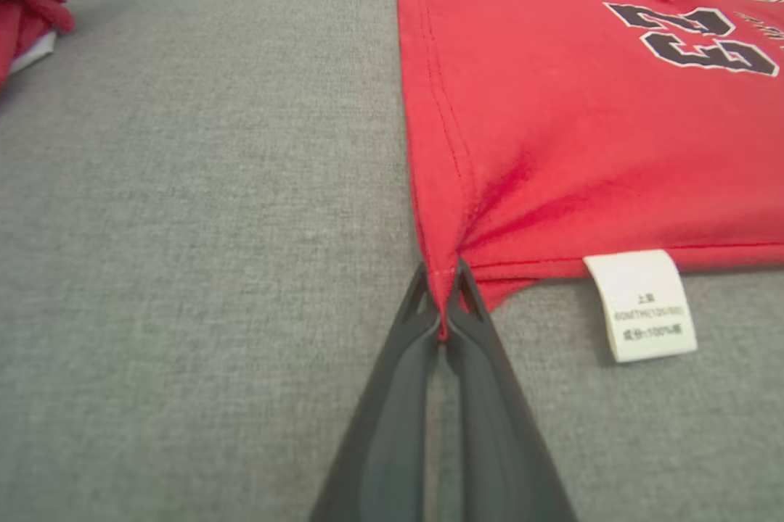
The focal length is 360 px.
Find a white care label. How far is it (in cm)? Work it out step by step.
Position in the image: (642, 304)
Edge pixels: (627, 252), (659, 357)
Size in the image = sqrt((659 - 627)**2 + (357 - 252)**2) = 110 px
Physical size ~ 3.1 cm
Depth = focal length * physical size / size in the image = 360 * 3.1 / 110 = 10.1 cm
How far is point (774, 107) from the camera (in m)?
0.163
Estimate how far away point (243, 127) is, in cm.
13.3
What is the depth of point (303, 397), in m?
0.087
